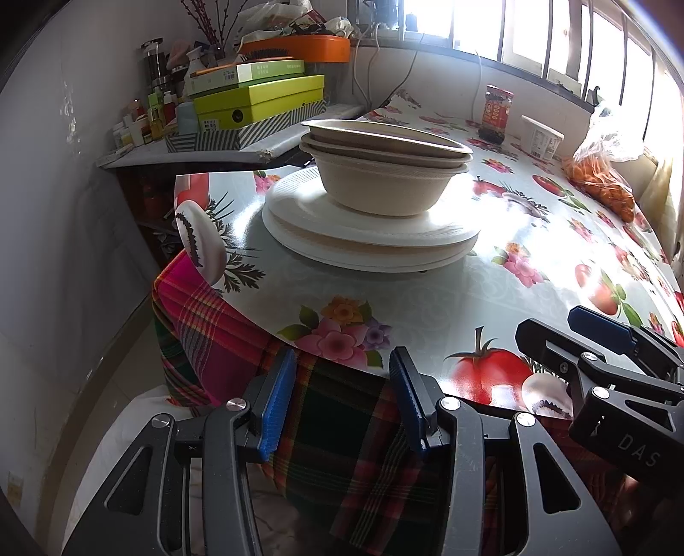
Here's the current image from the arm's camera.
Guess how far the surface at x=266, y=256 is from the lens.
Answer:
7.1 inches
Can you tell how far the surface at x=484, y=191 is from the camera?
Answer:
10.6 inches
Between the surface at x=406, y=330 and the surface at x=442, y=445, which is further from where the shot was taken?
Answer:
the surface at x=406, y=330
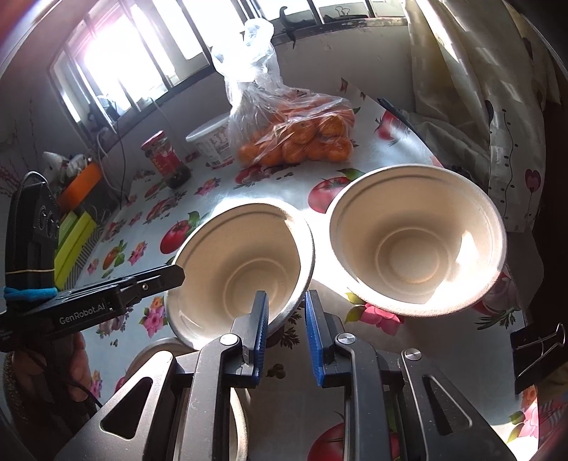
Guess how far the surface at x=328, y=321 is from the lens.
Answer:
3.6 inches
Can you tell how far the surface at x=334, y=347 is from the camera?
Answer:
3.0 inches
Between the surface at x=353, y=89 and the surface at x=137, y=187, which is further from where the shot was taken?
Answer:
the surface at x=137, y=187
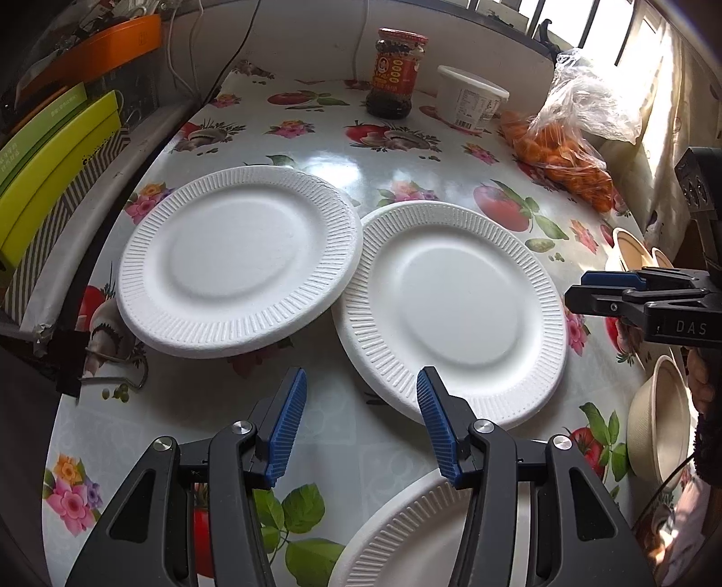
Guess how far the surface at x=311, y=424 is from the lens.
Answer:
5.2 inches
Can you tell how far the surface at x=474, y=469 is from the camera?
Answer:
2.4 inches
Between the surface at x=500, y=195 and the surface at x=488, y=299, which is further from where the shot was taken?
Answer:
the surface at x=500, y=195
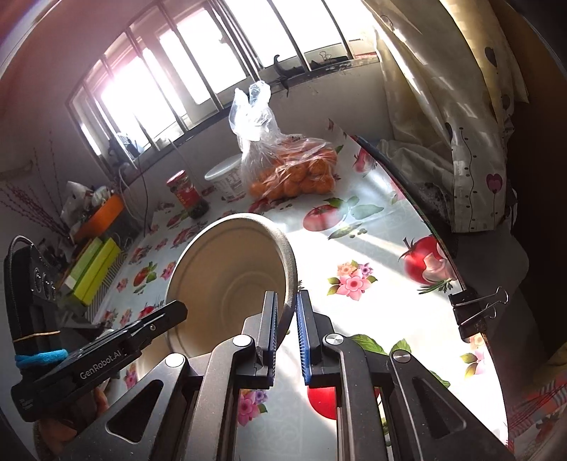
Guess how far the surface at x=221, y=103 is from the lens.
Answer:
21.9 inches
Can you tell how far the surface at x=222, y=311 is from the camera?
Answer:
7.3 inches
Between the surface at x=185, y=238 and the surface at x=306, y=161, which is further from where the shot was taken?
Answer:
the surface at x=185, y=238
